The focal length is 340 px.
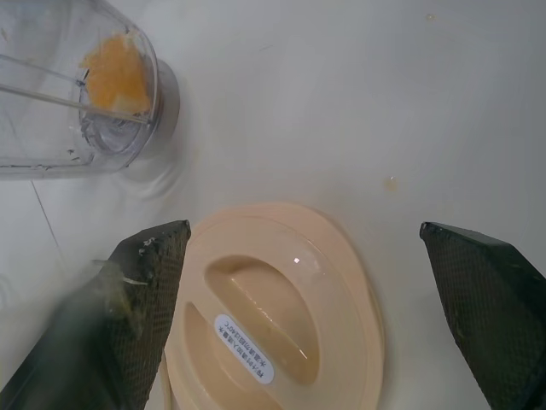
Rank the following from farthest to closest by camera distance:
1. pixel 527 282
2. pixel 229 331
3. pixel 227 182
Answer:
1. pixel 227 182
2. pixel 229 331
3. pixel 527 282

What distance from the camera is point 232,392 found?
17.1cm

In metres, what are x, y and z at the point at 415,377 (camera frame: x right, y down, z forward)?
(0.057, 0.068, 0.133)

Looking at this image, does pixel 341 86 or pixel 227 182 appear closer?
pixel 341 86

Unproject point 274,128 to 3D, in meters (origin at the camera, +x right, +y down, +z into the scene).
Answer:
(0.001, -0.041, 0.175)

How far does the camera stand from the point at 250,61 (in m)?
0.18

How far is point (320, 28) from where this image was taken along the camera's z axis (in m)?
0.16

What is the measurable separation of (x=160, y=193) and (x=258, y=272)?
3.96 inches

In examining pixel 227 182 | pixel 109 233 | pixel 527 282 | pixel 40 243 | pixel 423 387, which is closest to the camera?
pixel 527 282

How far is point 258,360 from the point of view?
0.15 m

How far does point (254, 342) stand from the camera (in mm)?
151

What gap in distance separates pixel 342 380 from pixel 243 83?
0.15 metres

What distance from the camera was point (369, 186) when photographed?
146 mm

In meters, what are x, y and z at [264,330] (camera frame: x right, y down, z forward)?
(-0.003, 0.057, 0.155)

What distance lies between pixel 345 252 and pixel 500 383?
7.5 cm

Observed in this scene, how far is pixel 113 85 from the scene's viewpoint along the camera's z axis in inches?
7.03

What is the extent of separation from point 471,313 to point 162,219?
0.19 meters

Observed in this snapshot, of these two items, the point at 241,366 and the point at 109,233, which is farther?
the point at 109,233

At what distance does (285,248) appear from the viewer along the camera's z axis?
149mm

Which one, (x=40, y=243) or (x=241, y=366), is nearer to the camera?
(x=241, y=366)

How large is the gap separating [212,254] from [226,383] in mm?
69

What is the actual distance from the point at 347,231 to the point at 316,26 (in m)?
0.10

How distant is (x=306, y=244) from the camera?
0.478 feet
